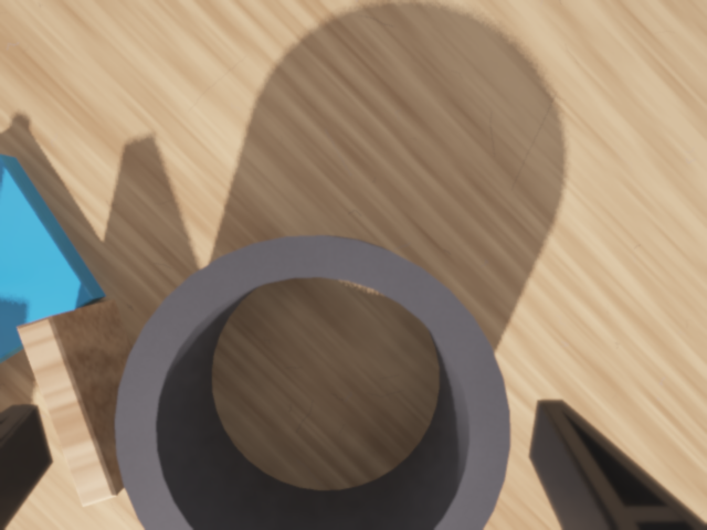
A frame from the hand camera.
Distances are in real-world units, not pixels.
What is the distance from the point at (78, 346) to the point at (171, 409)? approx. 3 centimeters
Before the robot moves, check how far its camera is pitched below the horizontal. approx. 87°
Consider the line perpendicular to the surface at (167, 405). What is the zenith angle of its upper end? approx. 90°
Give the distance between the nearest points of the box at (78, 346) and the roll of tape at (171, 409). approx. 1 centimeter
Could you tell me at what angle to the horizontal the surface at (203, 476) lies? approx. 90°
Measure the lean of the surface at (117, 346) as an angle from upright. approx. 0°
